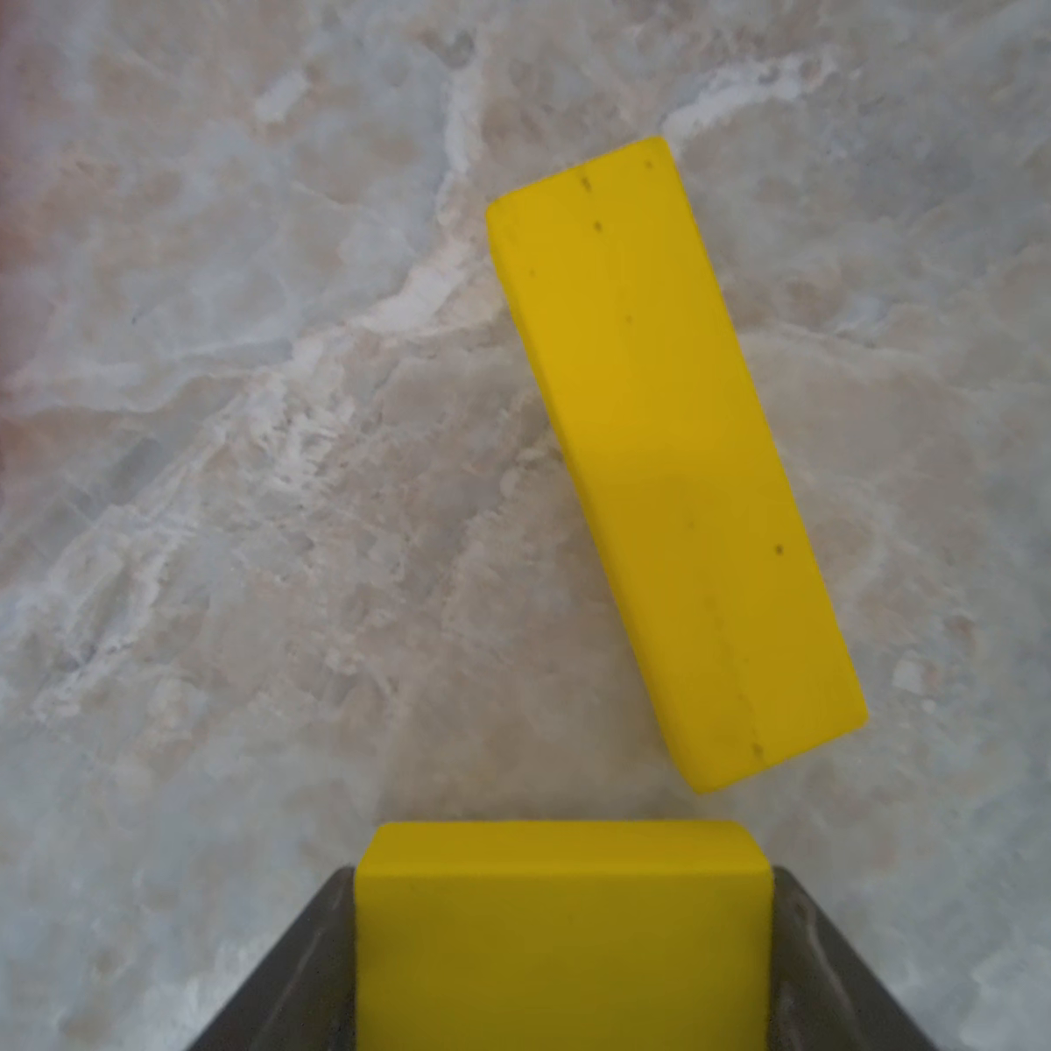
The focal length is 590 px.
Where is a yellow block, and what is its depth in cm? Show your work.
Location: (601, 260)
Edges: (581, 500), (769, 432)
Size in the image = sqrt((769 - 581)^2 + (500 - 432)^2) = 200 px
Real size: about 3.1 cm
Depth = focal length * real size / size in the image = 590 * 3.1 / 200 = 9.1 cm
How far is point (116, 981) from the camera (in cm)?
10.2
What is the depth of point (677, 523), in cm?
9.1
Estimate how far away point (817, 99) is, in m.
0.106
